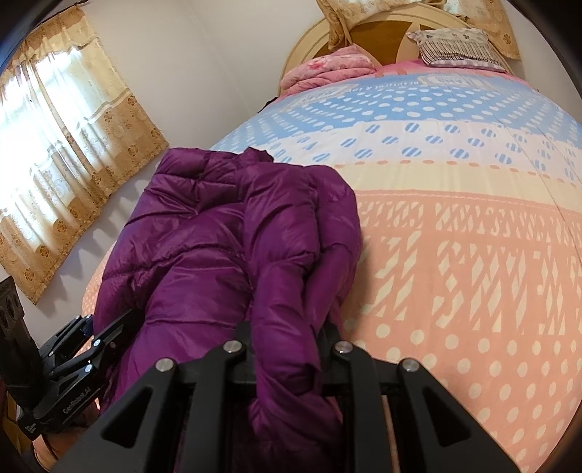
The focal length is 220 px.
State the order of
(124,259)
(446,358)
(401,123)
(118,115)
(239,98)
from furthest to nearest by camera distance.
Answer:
(239,98) → (118,115) → (401,123) → (124,259) → (446,358)

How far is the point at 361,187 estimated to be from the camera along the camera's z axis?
0.795ft

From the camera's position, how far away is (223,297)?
12.0cm

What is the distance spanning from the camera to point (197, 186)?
178 mm

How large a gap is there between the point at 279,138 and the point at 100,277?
589mm

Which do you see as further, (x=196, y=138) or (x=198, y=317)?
(x=196, y=138)

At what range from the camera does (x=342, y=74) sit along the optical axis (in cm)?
90.6

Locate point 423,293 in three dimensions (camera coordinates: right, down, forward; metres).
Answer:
(0.099, 0.031, 0.133)

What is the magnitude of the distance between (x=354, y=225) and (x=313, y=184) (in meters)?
0.039

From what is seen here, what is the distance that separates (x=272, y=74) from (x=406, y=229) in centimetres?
201.8

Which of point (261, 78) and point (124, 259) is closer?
point (124, 259)

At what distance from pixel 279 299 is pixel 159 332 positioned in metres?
0.075

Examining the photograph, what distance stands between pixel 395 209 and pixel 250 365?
0.194m

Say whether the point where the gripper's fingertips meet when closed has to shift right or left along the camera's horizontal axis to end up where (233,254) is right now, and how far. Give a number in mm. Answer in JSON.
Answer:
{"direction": "left", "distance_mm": 34}

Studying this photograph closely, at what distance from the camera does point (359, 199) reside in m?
0.230

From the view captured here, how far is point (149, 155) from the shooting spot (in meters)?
1.292

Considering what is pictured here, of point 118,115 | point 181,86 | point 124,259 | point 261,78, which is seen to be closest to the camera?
point 124,259

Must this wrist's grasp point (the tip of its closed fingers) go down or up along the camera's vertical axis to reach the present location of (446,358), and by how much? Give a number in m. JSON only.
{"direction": "down", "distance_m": 0.030}

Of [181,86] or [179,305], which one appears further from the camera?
[181,86]

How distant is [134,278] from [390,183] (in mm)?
271

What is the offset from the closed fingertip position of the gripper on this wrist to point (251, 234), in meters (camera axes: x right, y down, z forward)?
(-0.019, -0.044, -0.006)

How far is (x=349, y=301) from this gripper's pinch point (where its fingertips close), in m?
0.055

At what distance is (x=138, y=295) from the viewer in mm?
145

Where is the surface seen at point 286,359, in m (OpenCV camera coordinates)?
(0.001, 0.035, 0.064)

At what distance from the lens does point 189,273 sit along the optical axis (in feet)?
0.431

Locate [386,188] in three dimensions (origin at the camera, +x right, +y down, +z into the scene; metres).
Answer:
(0.115, -0.067, 0.224)

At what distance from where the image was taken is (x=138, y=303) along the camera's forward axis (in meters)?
0.146
